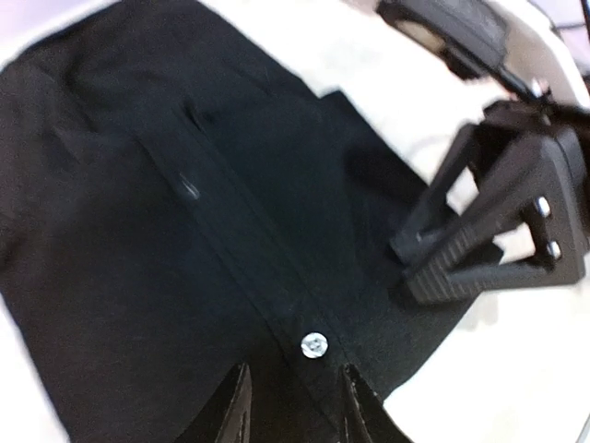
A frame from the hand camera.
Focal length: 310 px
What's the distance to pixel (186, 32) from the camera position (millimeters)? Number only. 248
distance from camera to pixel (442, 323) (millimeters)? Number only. 164
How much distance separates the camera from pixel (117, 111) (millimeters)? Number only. 192
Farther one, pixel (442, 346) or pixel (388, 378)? pixel (442, 346)
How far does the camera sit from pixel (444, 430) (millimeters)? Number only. 154
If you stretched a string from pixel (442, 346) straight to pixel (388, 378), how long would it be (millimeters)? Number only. 57
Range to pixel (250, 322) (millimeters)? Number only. 143
